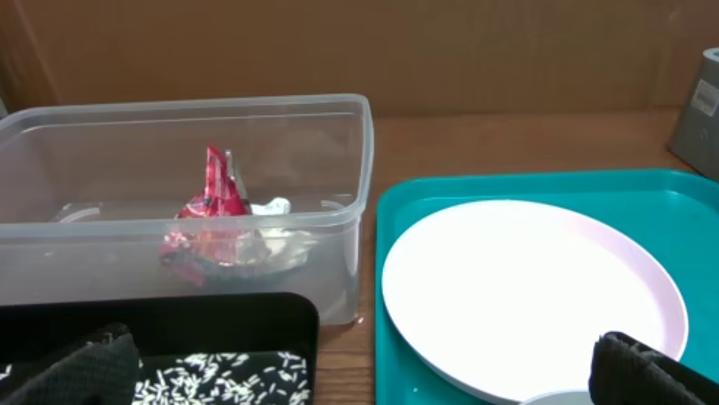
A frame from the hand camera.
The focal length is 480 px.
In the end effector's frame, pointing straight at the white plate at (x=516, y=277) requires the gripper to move down.
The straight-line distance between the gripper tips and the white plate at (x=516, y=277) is 269 mm.
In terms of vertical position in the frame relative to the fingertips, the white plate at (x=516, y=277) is further up.
